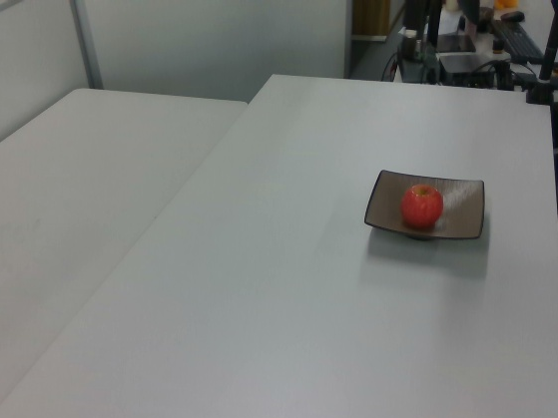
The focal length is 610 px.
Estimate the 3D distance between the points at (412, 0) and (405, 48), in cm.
7.5
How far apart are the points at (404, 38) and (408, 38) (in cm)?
1.0
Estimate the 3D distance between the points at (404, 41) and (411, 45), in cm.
1.2
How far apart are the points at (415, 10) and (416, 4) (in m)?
0.031
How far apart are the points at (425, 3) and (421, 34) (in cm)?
9.1
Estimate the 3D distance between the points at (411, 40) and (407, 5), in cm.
5.6
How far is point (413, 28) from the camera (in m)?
0.922
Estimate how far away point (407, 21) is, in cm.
90.6
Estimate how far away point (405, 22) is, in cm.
90.7
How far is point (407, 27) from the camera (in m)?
0.924
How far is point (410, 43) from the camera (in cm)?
93.6
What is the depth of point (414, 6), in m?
0.894
